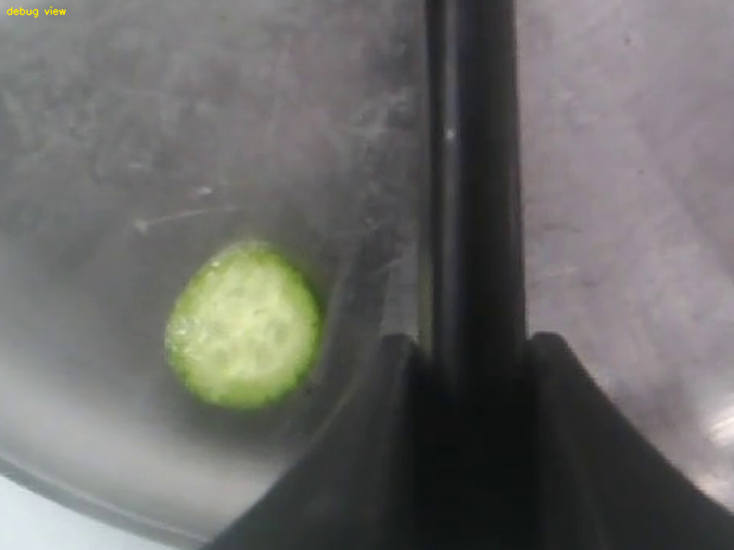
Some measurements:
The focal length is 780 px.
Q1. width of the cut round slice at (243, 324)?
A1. Around 2.7 centimeters

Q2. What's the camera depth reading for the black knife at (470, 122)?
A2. Around 10.9 centimeters

